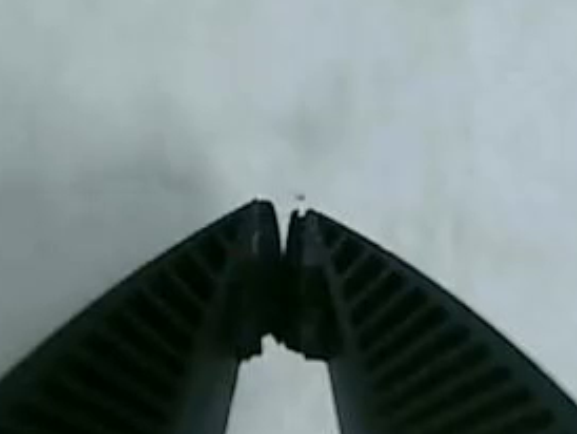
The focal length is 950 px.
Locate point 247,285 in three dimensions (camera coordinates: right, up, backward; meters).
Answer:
(-0.005, -0.008, -0.121)

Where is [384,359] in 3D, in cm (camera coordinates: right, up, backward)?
(1.0, -1.5, -10.2)

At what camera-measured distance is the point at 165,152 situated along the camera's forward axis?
6.30 inches

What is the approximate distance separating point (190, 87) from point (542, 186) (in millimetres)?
70

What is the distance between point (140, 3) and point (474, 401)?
9.3cm

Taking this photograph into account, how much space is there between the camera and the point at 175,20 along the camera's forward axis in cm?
15.9

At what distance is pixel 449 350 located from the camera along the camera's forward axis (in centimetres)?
10.2

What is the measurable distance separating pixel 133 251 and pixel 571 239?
83mm

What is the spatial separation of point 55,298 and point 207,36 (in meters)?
0.049

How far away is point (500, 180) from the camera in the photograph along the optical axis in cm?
17.7

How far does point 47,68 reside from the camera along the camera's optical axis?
15.4cm

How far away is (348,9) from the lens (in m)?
0.167

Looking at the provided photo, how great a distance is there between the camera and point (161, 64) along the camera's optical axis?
0.521 ft

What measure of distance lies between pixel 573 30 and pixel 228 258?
0.308ft

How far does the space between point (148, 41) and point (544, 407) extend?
0.094 m

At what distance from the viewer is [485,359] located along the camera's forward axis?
0.099 m

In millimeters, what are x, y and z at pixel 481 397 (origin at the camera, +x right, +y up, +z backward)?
(19, -18, -95)

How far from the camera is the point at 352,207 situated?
167 mm
